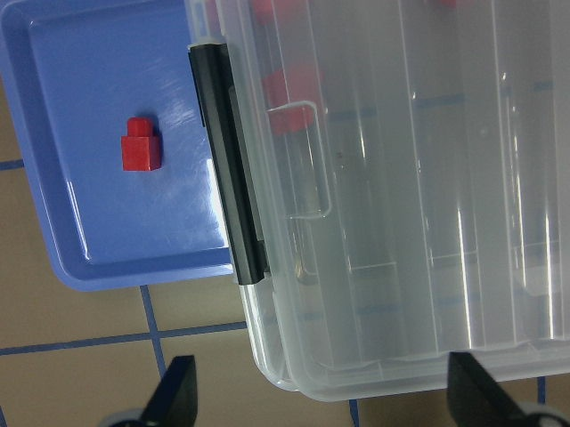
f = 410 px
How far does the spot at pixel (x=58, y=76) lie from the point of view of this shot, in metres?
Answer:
It's about 0.458m away.
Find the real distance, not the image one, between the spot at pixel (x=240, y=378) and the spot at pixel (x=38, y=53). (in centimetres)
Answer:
Around 45.2cm.
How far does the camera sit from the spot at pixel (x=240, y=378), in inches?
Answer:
21.0in from the camera.
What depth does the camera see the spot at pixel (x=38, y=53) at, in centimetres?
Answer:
It's 45.3cm away.
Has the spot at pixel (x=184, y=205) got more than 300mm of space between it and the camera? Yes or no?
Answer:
yes
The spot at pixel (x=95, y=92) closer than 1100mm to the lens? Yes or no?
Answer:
yes
